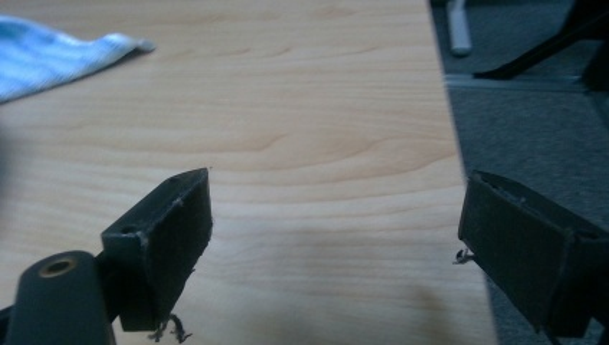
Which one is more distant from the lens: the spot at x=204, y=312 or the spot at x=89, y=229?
The spot at x=89, y=229.
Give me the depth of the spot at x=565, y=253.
~61 millimeters.
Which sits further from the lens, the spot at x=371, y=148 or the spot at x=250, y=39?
The spot at x=250, y=39.
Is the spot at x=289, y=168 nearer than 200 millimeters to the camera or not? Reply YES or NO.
YES.
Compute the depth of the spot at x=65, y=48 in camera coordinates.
~262 millimeters.
